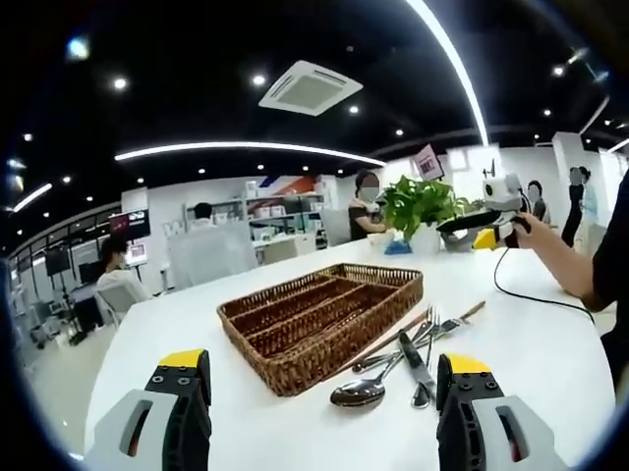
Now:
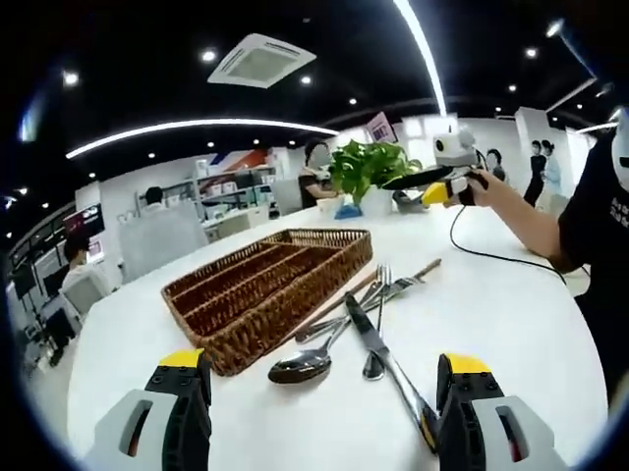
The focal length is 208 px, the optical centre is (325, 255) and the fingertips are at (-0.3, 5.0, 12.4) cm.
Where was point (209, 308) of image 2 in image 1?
[272, 333]
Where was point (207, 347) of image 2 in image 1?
[275, 370]
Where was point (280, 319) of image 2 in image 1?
[341, 350]
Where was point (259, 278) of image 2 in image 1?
[320, 310]
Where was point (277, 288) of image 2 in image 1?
[334, 321]
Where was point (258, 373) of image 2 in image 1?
[319, 395]
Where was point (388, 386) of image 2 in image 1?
[432, 413]
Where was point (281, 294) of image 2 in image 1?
[345, 329]
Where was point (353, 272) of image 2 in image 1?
[405, 310]
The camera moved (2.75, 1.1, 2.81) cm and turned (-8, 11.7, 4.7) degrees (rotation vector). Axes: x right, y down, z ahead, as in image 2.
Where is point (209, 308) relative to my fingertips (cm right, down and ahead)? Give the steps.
Match in image 1: (272, 333)
Lens distortion: too large to triangulate
Depth ~ 22.9 cm
Right of the camera ~ -14.8 cm
Down from the camera ~ 6.8 cm
From the fingertips = (right, down, depth) - fingertips = (-14.8, 6.8, 22.9) - (-0.3, 5.0, 12.4) = (-14.5, 1.8, 10.5) cm
Between the fingers? no
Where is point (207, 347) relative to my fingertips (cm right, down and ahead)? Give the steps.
Match in image 1: (275, 370)
Lens distortion: too large to triangulate
Depth ~ 15.3 cm
Right of the camera ~ -10.7 cm
Down from the camera ~ 8.4 cm
From the fingertips = (right, down, depth) - fingertips = (-10.7, 8.4, 15.3) - (-0.3, 5.0, 12.4) = (-10.4, 3.4, 2.9) cm
Between the fingers? no
